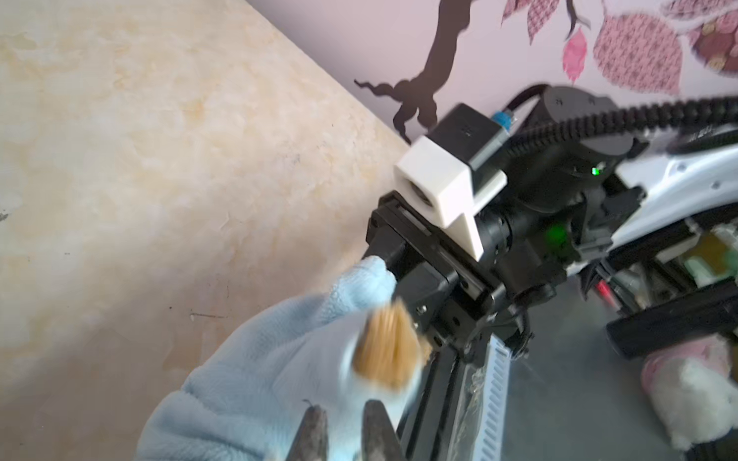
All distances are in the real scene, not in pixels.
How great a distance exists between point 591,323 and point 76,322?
0.809 meters

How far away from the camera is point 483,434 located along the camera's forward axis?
411 millimetres

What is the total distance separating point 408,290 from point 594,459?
48.8cm

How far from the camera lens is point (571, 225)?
27.6cm

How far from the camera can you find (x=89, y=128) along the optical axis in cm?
35.0

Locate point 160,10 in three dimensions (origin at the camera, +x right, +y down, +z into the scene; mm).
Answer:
(-345, -338, 522)

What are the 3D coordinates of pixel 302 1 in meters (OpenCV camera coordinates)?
(-0.146, -0.462, 0.713)

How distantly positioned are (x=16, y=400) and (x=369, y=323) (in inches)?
10.91

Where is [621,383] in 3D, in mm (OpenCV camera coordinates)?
(446, 255, 629)

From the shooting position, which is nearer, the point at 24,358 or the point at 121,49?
the point at 24,358

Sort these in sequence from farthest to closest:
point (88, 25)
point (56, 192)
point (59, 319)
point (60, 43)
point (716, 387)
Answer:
point (716, 387), point (88, 25), point (60, 43), point (56, 192), point (59, 319)

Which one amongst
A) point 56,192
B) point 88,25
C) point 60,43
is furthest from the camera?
point 88,25

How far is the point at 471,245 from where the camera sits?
0.201m

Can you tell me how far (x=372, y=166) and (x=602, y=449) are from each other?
0.531 meters

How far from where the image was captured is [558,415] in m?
0.498

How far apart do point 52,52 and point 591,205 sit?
1.950 feet

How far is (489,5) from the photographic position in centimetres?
60.1

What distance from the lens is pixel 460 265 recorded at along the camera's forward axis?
0.216 meters

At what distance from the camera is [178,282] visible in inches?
12.42

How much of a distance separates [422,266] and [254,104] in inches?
17.18

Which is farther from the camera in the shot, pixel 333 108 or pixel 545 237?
pixel 333 108

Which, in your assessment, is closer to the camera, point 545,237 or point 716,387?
point 545,237

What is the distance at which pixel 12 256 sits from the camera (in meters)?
0.254
